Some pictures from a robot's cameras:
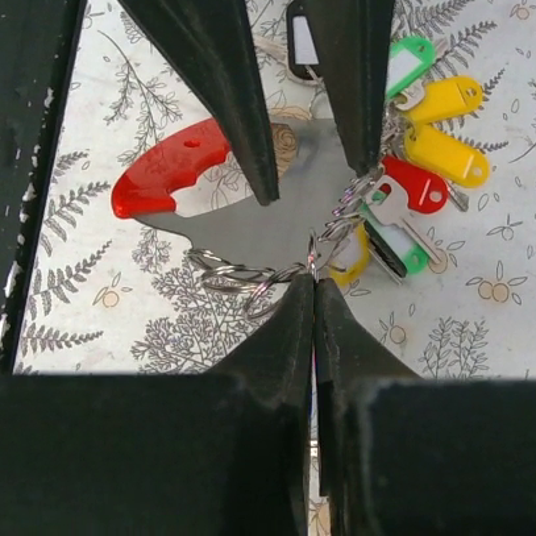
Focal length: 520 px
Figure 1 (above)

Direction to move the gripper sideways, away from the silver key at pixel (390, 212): left.
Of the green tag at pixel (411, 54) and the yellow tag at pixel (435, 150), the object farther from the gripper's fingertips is the green tag.
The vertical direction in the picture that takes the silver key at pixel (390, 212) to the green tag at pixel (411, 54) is up.
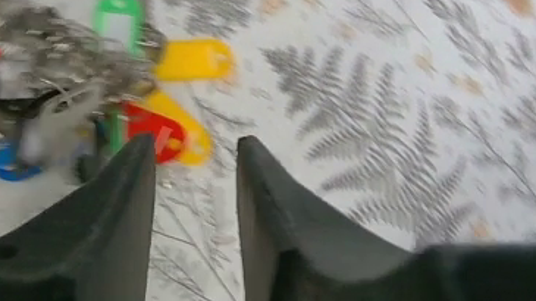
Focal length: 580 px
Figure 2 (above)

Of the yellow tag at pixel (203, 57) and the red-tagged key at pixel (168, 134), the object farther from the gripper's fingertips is the yellow tag.
